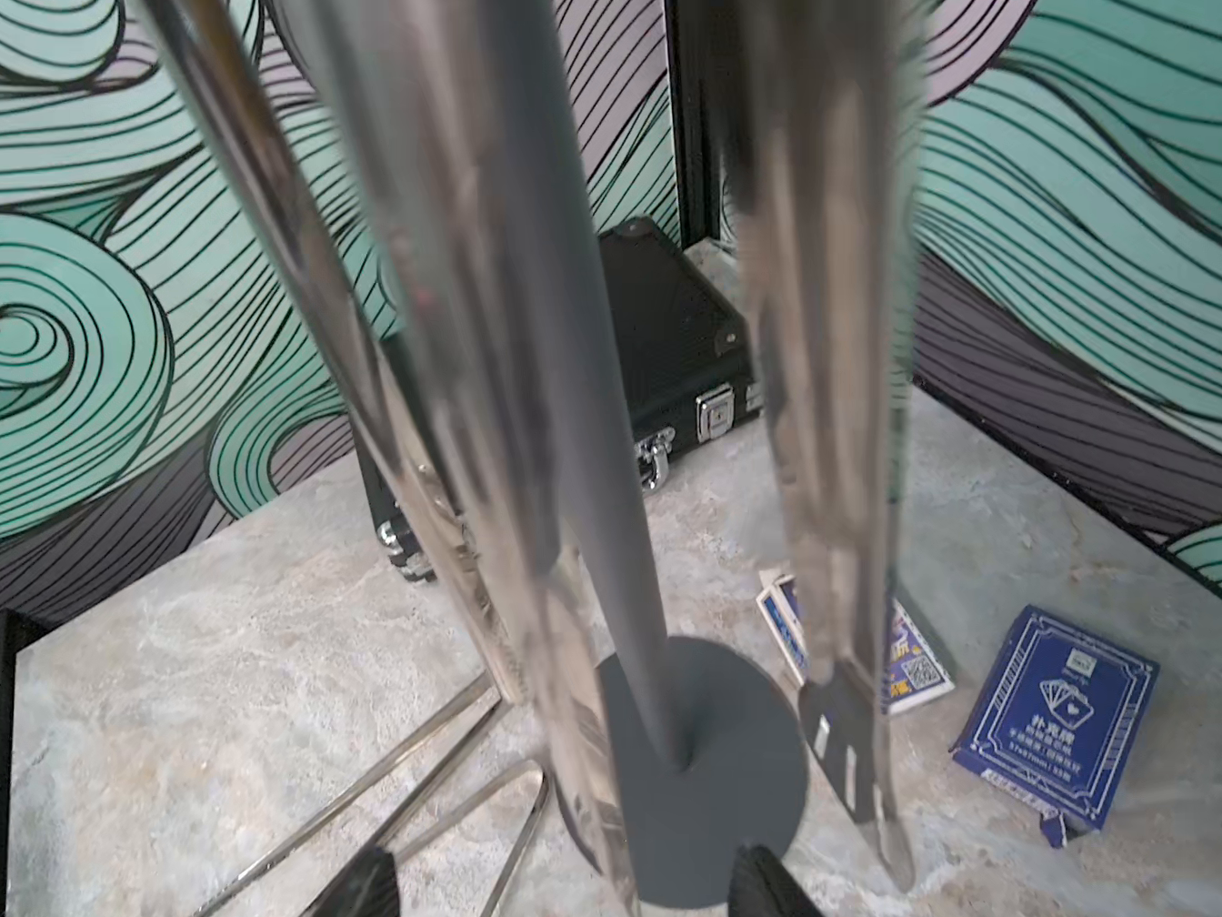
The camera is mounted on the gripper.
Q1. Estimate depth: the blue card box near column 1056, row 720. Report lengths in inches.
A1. 12.3

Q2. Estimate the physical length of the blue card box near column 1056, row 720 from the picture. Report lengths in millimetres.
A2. 97

